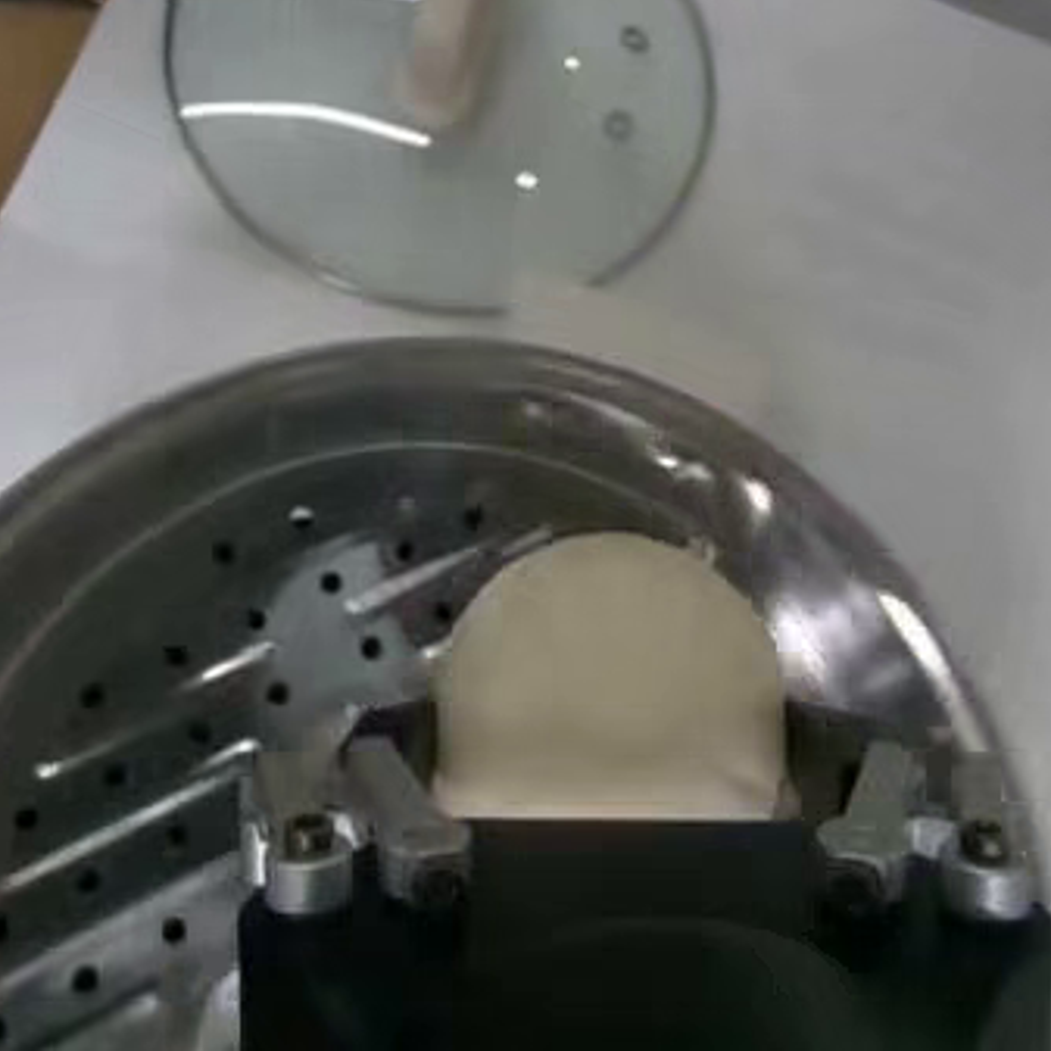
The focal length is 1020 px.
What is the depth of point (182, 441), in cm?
25.6
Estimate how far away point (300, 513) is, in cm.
31.5
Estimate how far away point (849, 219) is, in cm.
55.0
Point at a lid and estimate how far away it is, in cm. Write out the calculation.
Location: (438, 60)
Opposite edges: (176, 106), (709, 106)
Apparent span = 709 − 176 = 533 px
Real span ≈ 27.3 cm
Distance = focal length × real span / apparent span = 1020 × 27.3 / 533 = 52.2 cm
